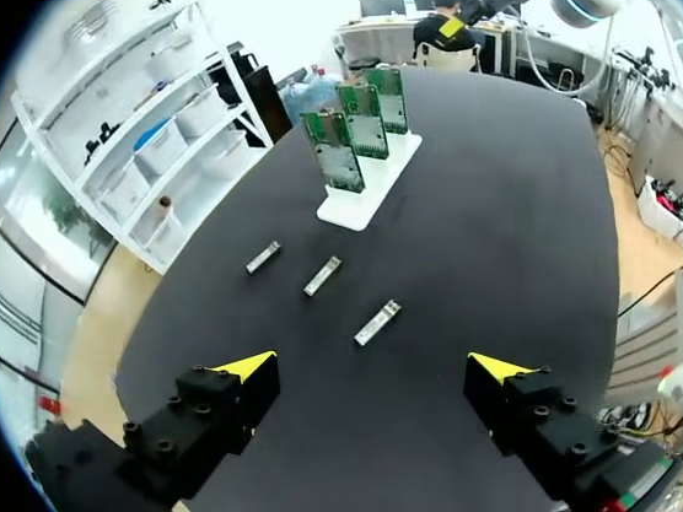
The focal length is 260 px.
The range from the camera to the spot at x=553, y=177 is 1.0 feet.
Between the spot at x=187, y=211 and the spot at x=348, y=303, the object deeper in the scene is the spot at x=187, y=211.
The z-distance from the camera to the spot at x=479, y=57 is 4.8 feet.
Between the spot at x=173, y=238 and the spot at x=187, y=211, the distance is 1.0 feet.
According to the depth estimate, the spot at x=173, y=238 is 4.4 feet from the camera.
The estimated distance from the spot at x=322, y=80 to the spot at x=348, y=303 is 6.8 feet.
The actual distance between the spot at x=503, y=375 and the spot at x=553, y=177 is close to 1.3 feet.
